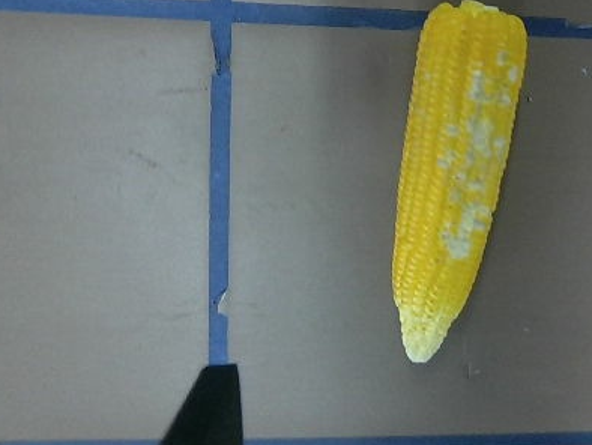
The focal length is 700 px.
With the gripper as reference, the corn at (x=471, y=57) sits to the right.
On the wrist cam picture, the corn is away from where the fingers aim, vertically, by 2.9 inches up.
Along the gripper's pointing direction, the corn lies ahead of the fingertips by 6.6 inches.
